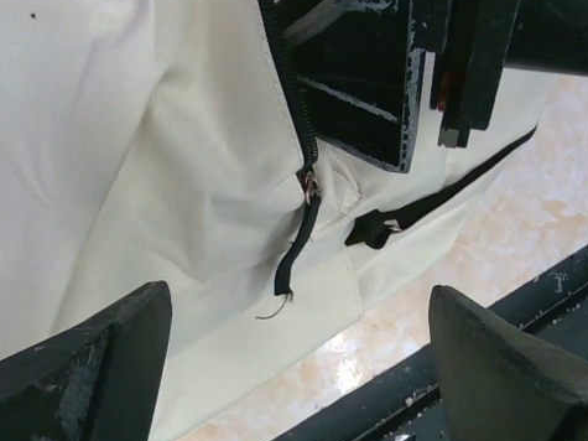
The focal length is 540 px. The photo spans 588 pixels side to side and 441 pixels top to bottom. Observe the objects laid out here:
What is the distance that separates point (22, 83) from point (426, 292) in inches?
11.78

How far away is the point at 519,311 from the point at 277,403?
214 mm

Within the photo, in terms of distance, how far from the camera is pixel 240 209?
204 millimetres

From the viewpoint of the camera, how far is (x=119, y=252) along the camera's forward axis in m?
0.208

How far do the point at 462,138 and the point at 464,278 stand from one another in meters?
0.248

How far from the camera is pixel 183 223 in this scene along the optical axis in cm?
20.4

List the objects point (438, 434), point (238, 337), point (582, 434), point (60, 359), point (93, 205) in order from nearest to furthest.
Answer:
point (582, 434)
point (60, 359)
point (93, 205)
point (238, 337)
point (438, 434)

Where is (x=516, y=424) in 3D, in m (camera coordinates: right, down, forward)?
(0.037, 0.034, 0.087)

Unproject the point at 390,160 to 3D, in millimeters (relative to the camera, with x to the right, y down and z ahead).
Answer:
(34, -21, 192)

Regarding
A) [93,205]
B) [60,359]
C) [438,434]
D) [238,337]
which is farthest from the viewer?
[438,434]

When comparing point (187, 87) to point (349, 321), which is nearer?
point (187, 87)

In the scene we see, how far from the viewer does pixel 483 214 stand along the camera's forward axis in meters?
0.416

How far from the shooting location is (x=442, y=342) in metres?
0.133

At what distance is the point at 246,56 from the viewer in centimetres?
17.1

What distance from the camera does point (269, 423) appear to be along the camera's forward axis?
338 millimetres

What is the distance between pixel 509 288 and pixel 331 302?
0.643ft

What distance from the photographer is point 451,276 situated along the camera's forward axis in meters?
0.401

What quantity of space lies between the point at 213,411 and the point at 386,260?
0.418 feet

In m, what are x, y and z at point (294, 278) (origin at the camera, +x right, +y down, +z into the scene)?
(0.000, 0.029, 0.271)

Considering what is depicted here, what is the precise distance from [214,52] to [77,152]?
0.063 m

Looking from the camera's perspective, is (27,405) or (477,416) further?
(477,416)

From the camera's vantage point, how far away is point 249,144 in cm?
18.7

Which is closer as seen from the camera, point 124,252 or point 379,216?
point 124,252
